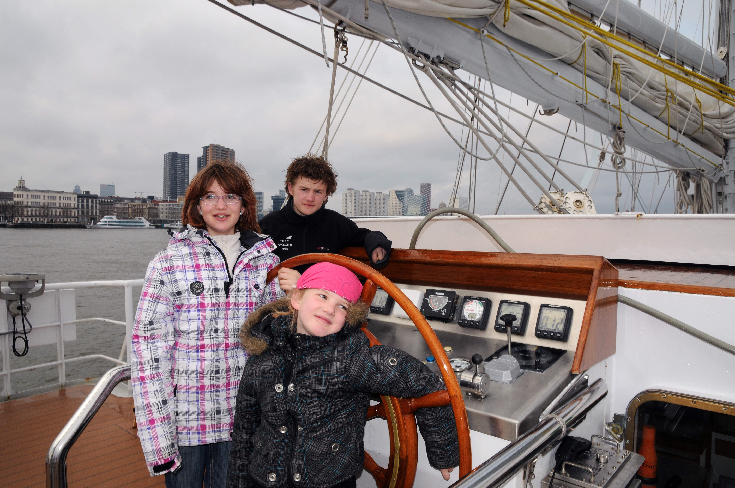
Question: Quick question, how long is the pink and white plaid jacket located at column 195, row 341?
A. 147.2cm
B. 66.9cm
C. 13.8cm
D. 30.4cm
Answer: B.

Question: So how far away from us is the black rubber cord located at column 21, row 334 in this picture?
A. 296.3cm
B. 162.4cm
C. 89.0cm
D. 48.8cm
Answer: A.

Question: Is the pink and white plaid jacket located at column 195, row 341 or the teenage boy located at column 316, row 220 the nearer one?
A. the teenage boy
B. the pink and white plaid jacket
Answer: B.

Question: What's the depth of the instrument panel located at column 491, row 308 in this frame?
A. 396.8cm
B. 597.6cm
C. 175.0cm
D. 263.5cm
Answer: C.

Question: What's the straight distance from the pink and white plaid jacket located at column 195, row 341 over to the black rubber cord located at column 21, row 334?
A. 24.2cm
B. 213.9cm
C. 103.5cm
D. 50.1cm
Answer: B.

